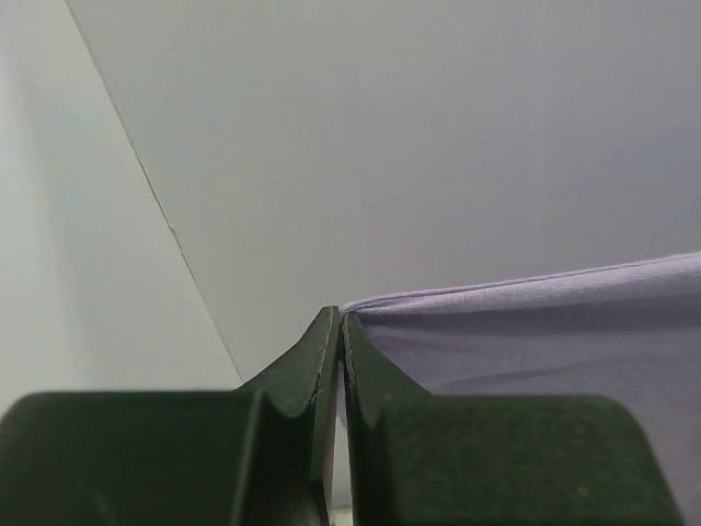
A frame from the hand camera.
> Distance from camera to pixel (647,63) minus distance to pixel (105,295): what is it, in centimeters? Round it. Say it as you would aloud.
six centimetres
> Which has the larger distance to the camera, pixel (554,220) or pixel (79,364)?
pixel (554,220)
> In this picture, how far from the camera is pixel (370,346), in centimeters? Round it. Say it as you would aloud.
eleven centimetres
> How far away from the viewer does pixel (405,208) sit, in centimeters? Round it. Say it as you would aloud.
forty-five centimetres
